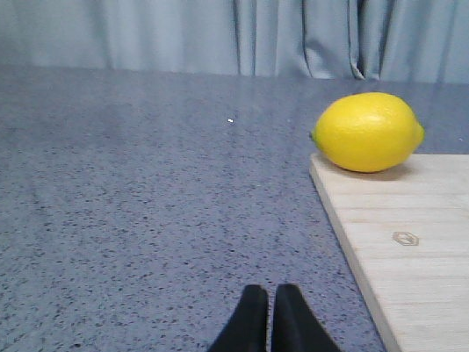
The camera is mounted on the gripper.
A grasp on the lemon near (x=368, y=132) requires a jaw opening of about 0.073m.
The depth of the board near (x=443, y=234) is 0.306m.
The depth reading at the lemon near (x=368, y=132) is 0.342m.
